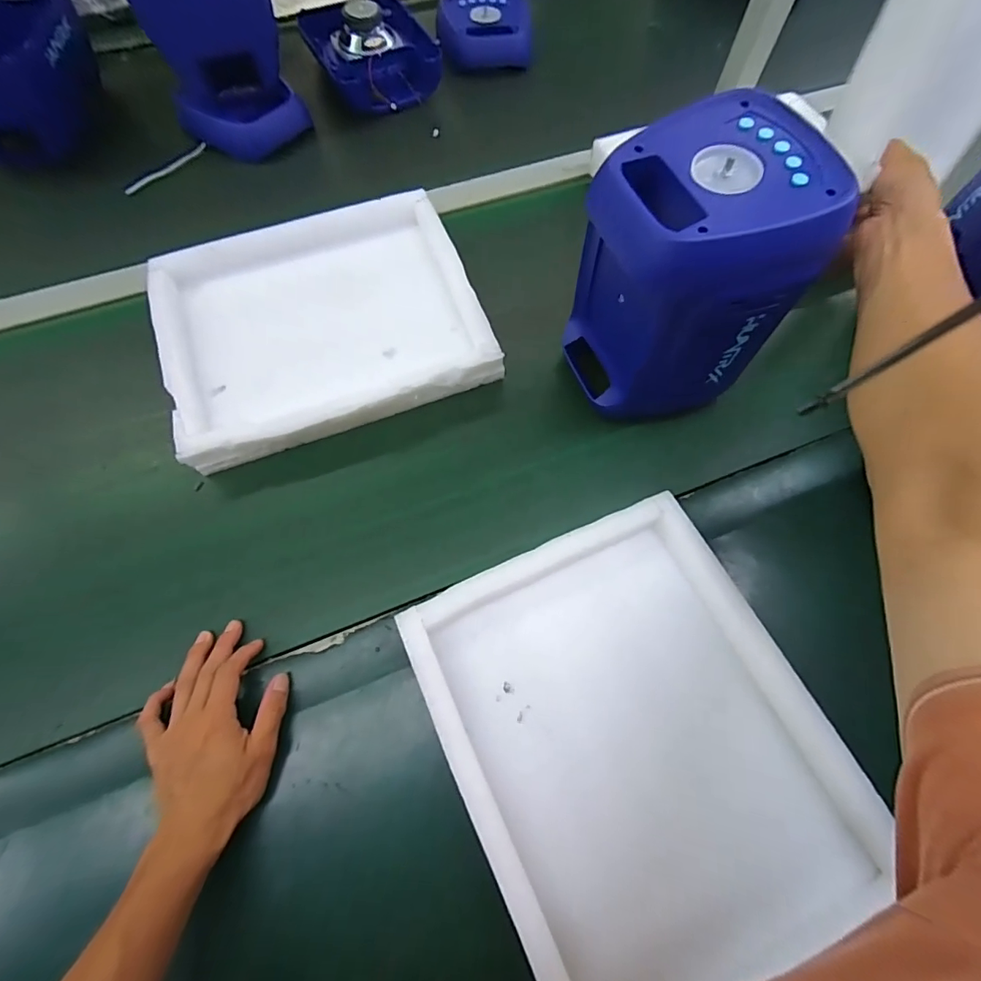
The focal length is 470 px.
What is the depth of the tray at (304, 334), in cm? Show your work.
Edge pixels: (160, 371), (466, 272)
True size ≈ 39.1 cm
Apparent size = √((466 - 160)² + (371 - 272)²) = 322 px
Depth = focal length × true size / apparent size = 470 × 39.1 / 322 = 57.1 cm
